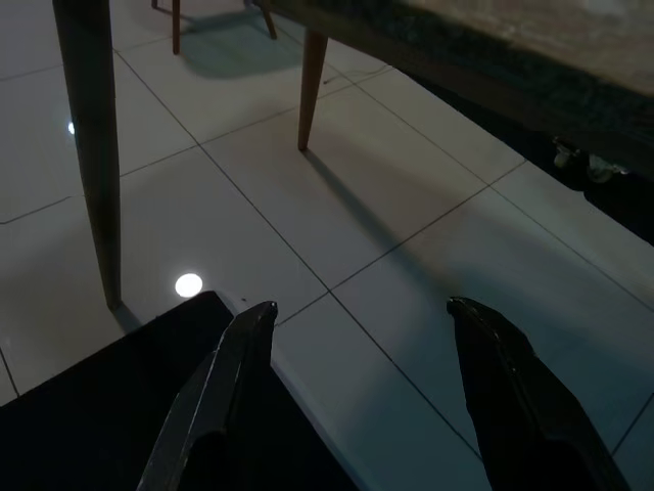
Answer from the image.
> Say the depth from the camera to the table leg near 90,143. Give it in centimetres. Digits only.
47.6
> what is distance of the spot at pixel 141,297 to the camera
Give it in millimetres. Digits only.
804
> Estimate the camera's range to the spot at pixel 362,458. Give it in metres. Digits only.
0.682
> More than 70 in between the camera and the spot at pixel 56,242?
No.
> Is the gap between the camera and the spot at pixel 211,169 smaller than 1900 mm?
Yes.
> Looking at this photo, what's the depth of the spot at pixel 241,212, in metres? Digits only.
0.953
